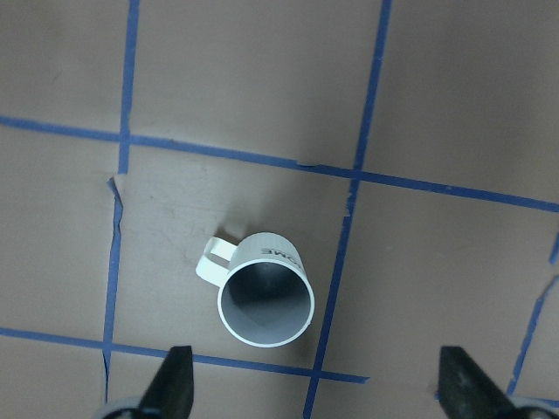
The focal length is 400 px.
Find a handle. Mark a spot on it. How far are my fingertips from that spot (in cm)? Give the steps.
Where the fingertips would meet: at (313, 356), depth: about 16.0 cm
Handle: at (212, 271), depth: about 38.4 cm
Forward = object depth - fingertip depth = 38.4 - 16.0 = 22.4 cm
Right of the fingertips: about -7.8 cm
Down from the fingertips: about -0.1 cm
Total distance = sqrt(forward^2 + right^2 + down^2) = sqrt(22.4^2 + (-7.8)^2 + (-0.1)^2) = 23.7 cm
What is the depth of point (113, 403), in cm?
42.1
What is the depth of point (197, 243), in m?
0.38
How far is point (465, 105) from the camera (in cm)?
36.1
